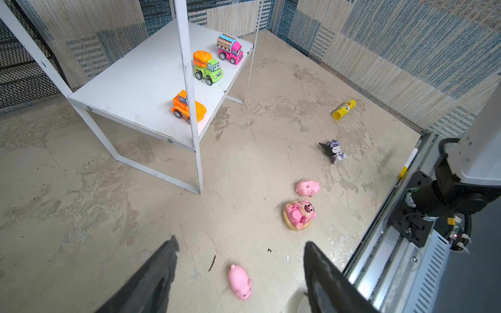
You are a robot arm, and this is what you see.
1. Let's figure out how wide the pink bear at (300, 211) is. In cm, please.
My estimate is 5.3 centimetres.
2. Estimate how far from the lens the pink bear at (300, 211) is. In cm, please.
That's 34.7 centimetres.
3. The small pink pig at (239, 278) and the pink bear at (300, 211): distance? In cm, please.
Looks like 15.8 centimetres.
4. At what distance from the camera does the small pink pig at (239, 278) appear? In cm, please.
Its depth is about 28.2 centimetres.
